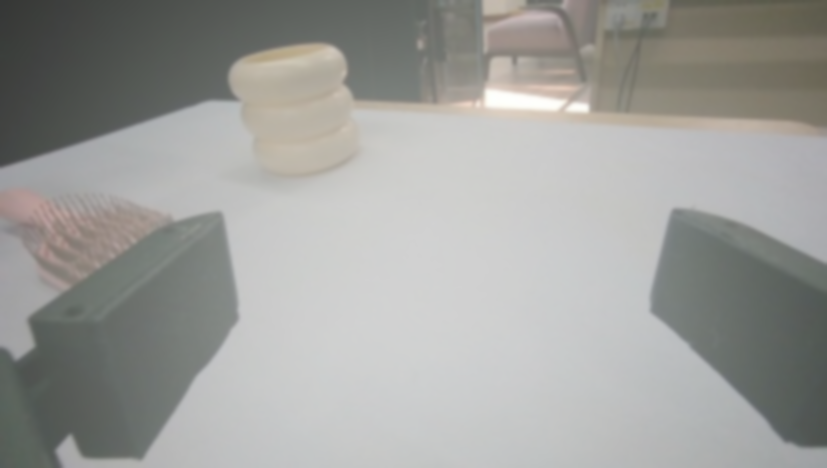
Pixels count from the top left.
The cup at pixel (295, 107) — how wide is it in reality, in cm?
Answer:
9.8 centimetres
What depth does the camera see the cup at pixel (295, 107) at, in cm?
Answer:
35.6 centimetres
